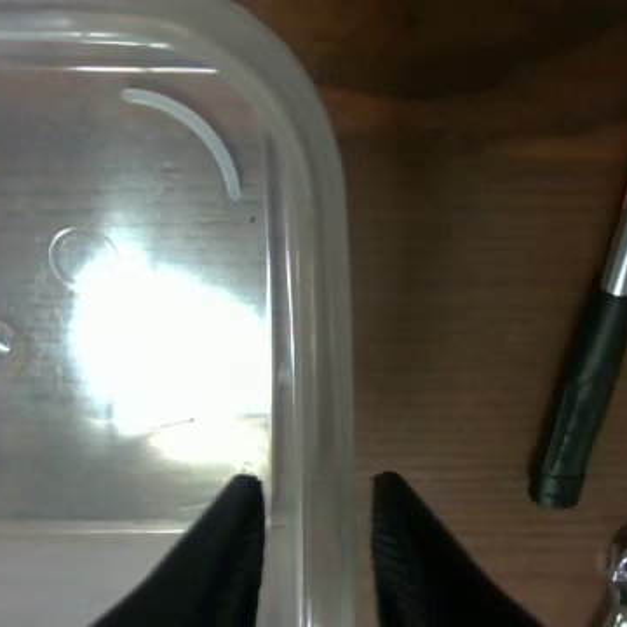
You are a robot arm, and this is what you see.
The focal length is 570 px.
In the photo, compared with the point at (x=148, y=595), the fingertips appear higher.
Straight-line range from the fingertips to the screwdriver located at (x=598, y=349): 0.11m.
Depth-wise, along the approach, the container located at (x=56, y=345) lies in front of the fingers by 0.08m.
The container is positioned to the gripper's left.
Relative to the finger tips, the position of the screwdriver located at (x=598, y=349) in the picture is higher.
